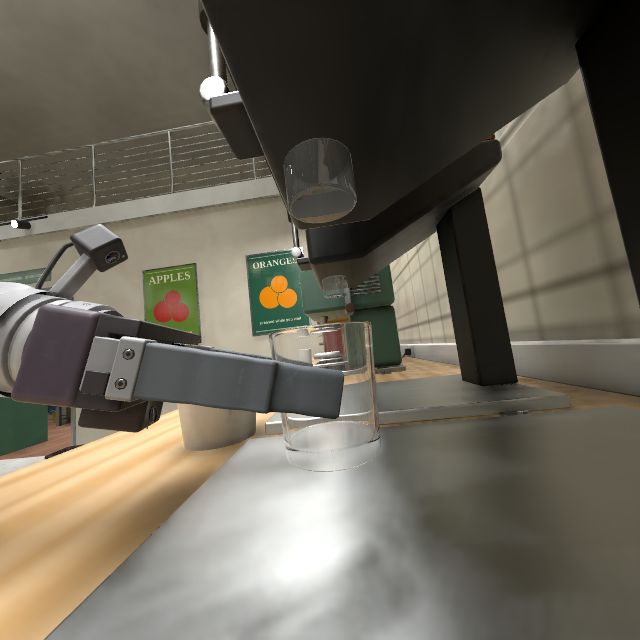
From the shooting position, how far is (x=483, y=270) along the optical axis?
373 millimetres

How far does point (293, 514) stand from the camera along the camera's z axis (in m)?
0.126

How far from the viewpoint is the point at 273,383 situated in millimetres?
129

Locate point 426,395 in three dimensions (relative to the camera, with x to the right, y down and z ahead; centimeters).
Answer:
(14.0, 9.9, 34.6)

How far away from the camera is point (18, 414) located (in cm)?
394.9

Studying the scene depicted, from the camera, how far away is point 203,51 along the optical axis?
5.500 metres

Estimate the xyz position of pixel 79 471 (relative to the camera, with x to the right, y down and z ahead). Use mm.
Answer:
(-235, 148, 258)

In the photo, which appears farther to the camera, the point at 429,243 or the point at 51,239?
the point at 51,239

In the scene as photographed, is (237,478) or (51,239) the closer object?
(237,478)

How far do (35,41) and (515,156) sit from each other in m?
8.903

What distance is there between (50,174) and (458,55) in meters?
12.691

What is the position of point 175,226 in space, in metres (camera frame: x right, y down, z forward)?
(-1.916, -1.240, 3.491)

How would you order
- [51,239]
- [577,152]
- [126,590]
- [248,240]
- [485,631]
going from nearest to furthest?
[485,631], [126,590], [577,152], [248,240], [51,239]

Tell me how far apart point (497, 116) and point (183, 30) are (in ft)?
25.799

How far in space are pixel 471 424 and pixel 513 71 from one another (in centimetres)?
24.5

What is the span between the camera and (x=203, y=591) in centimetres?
8.9

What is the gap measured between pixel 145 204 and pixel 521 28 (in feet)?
14.437

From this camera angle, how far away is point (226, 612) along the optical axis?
0.081m

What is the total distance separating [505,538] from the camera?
0.318 ft

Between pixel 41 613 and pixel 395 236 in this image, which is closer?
pixel 41 613

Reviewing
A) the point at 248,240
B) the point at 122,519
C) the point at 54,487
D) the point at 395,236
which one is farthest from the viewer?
the point at 248,240

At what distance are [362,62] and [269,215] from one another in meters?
3.572

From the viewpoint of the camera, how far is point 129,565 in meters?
0.105
